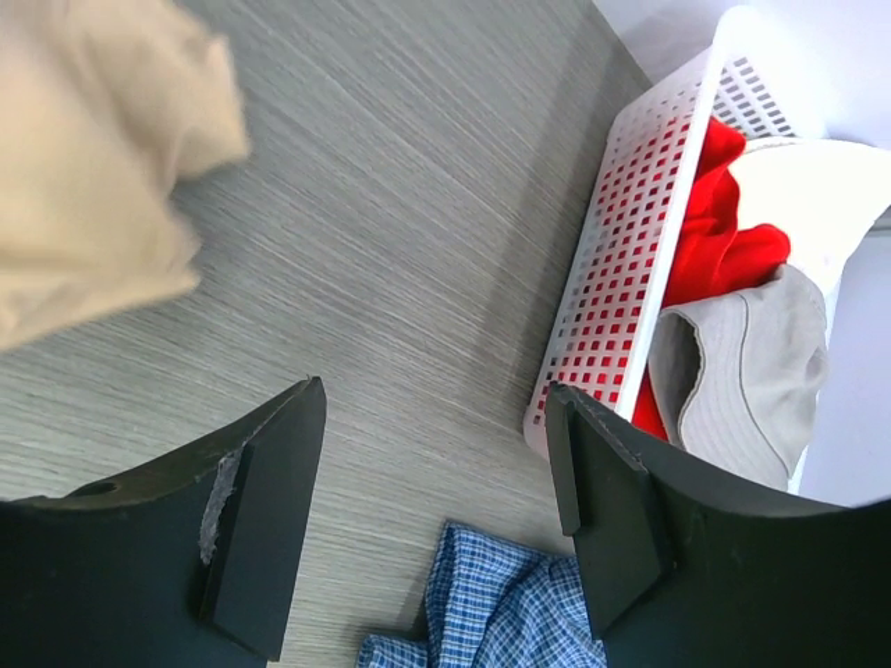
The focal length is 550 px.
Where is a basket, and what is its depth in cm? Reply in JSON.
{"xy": [741, 82], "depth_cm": 39.3}
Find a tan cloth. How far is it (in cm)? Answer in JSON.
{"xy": [121, 105], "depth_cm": 21.6}
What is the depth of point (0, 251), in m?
0.19
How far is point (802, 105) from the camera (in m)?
0.41
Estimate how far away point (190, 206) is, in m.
0.25
